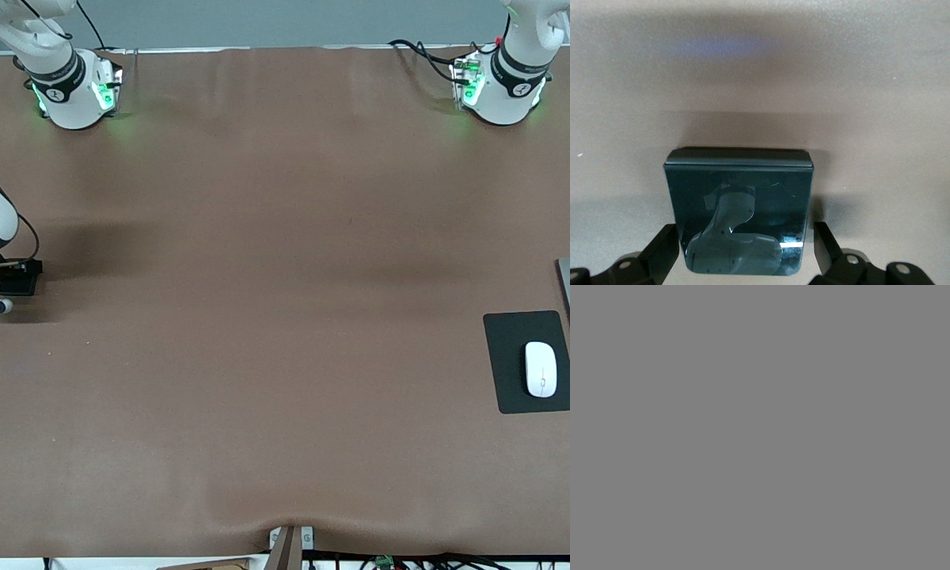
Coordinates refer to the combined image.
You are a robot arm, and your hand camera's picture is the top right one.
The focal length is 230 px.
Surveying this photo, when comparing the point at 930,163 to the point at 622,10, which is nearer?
the point at 622,10

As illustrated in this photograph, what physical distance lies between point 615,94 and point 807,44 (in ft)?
0.30

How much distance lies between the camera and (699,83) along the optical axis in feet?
0.35

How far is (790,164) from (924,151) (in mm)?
73

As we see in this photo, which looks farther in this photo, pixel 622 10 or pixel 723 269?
pixel 723 269

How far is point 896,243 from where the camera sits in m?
0.15

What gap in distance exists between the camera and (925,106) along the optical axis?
0.11 meters

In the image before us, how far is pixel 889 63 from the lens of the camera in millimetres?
100

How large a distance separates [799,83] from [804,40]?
0.02m

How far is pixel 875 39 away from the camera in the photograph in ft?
0.31

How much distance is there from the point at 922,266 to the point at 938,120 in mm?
113

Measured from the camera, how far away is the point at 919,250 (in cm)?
15.4

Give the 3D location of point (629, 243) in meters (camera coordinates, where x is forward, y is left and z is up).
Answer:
(0.157, 0.091, -0.069)

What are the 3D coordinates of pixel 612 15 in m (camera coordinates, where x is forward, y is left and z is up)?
(0.093, 0.061, 0.052)

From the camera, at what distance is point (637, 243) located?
0.514 feet

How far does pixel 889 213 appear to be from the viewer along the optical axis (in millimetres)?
139

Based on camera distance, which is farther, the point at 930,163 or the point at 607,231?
the point at 607,231
